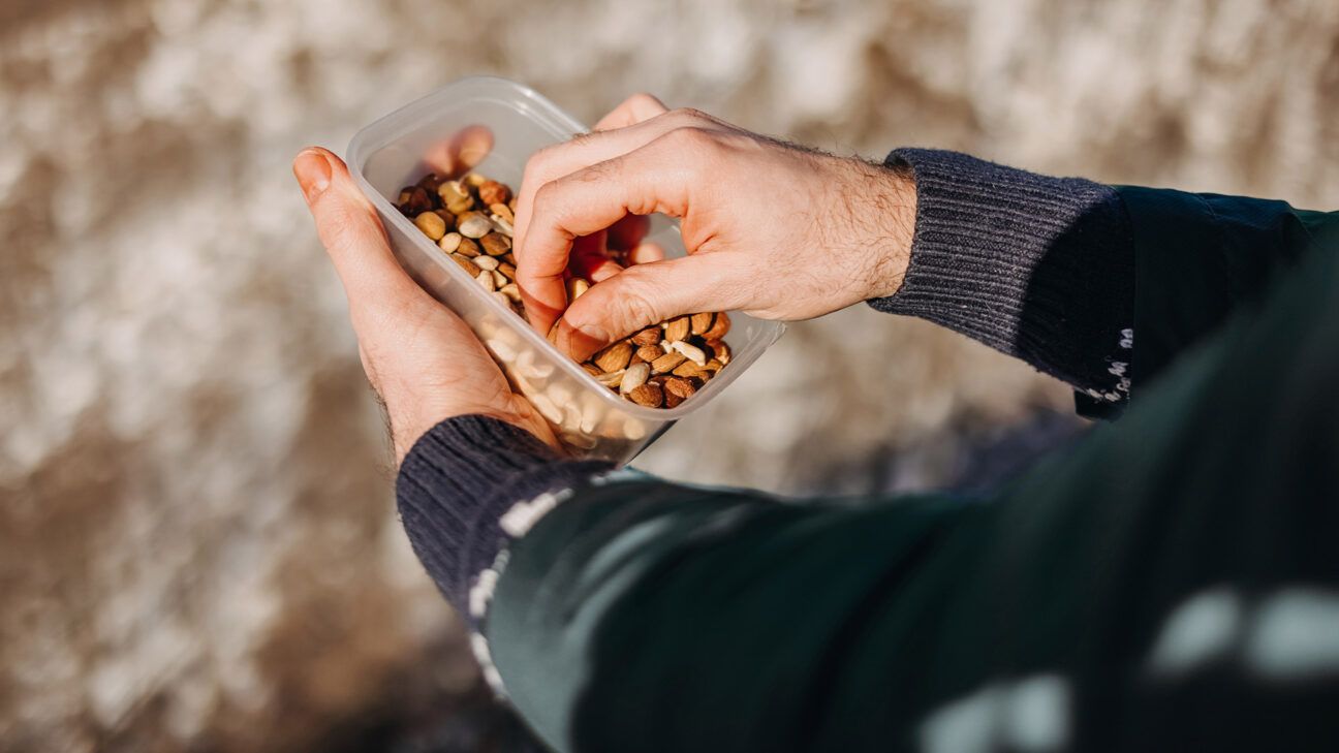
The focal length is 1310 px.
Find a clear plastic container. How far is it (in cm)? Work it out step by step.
Location: (480, 310)
Endpoints: (401, 108), (657, 434)
Apparent size = sqrt((657 - 401)^2 + (434 - 108)^2) = 415 px
Real size ≈ 15.2 cm
Distance = focal length * real size / apparent size = 1310 * 15.2 / 415 = 48.0 cm
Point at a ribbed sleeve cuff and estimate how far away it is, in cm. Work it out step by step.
Location: (1022, 264)
Endpoints: (888, 162), (1129, 339)
Apparent size = sqrt((1129 - 888)^2 + (339 - 162)^2) = 299 px
Real size ≈ 10.9 cm
Distance = focal length * real size / apparent size = 1310 * 10.9 / 299 = 47.8 cm
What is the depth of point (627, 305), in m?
0.450
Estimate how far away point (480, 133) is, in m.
0.528
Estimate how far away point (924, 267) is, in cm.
48.1
